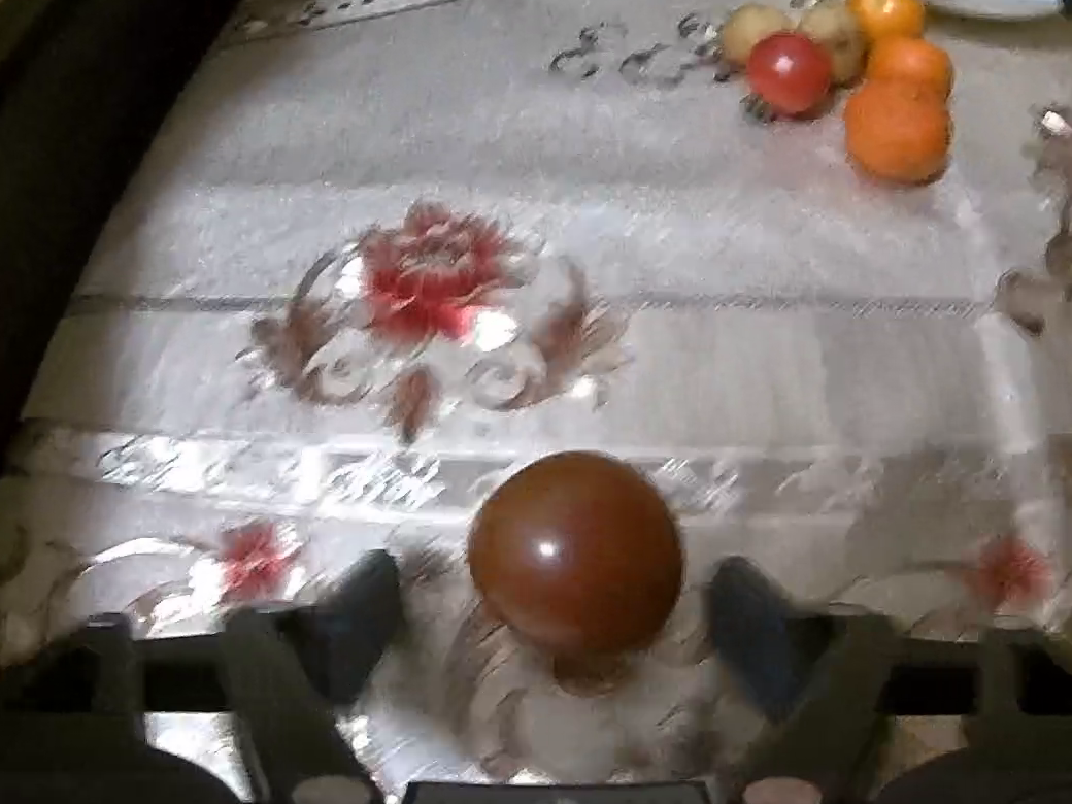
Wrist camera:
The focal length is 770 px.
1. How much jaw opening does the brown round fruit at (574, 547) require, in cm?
4cm
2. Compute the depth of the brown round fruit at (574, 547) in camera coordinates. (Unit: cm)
13cm
